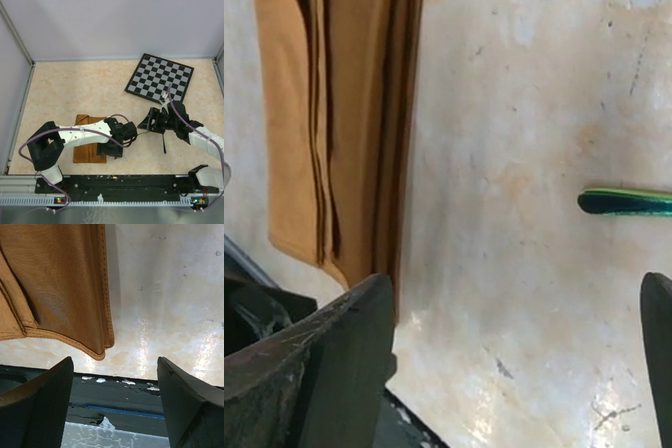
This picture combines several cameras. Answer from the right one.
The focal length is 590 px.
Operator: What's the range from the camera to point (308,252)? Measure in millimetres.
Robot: Looks like 430 millimetres.
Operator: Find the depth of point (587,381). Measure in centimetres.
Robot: 25.5 centimetres from the camera.
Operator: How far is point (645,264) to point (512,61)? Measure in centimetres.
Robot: My estimate is 10.4 centimetres.
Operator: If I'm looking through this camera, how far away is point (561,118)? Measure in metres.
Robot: Estimated at 0.236 metres.
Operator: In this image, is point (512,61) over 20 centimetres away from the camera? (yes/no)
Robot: yes
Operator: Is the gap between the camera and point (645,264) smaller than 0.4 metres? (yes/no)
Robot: yes
